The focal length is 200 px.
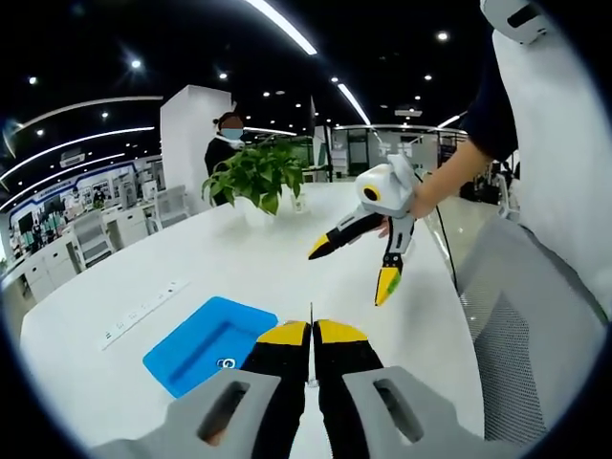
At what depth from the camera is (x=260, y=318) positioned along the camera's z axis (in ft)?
0.825

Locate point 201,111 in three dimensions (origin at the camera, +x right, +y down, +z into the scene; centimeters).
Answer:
(-178.0, -193.5, 253.1)

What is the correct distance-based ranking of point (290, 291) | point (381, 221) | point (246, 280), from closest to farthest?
point (381, 221) → point (290, 291) → point (246, 280)

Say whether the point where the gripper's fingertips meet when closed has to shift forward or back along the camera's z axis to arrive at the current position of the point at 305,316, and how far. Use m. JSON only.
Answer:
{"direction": "forward", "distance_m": 0.191}

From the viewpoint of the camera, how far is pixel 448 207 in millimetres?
3719

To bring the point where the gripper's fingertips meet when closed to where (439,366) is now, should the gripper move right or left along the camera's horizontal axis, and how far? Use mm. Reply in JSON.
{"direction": "right", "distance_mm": 161}

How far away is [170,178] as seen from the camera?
110.65 inches

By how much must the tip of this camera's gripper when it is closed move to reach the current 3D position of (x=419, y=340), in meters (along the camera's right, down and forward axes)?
(0.151, 0.098, 0.108)

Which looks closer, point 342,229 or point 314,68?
point 342,229

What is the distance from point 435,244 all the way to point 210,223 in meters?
0.910

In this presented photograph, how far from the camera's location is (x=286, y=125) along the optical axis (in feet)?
16.862

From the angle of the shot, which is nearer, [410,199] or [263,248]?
[410,199]

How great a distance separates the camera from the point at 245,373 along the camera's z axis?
0.053 metres

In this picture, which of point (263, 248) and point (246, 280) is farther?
point (263, 248)

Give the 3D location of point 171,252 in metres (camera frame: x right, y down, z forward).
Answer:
(-0.474, 0.079, 0.570)

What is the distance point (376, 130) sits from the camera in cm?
506.8

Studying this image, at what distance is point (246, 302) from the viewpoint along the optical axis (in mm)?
344

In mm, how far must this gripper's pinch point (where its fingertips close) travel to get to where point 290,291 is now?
270

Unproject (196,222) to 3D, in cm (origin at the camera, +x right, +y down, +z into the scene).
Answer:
(-57.6, -3.8, 90.8)

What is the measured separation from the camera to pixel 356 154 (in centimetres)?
540.5

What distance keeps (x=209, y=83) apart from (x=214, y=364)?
3.985 m

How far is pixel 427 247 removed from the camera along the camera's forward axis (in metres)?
0.482

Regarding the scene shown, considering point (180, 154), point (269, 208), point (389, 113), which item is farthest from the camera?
point (389, 113)

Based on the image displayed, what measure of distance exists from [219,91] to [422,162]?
17.828 ft

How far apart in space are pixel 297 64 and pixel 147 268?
12.450 ft

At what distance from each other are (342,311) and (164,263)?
0.536 meters

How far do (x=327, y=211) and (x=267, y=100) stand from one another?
4299 millimetres
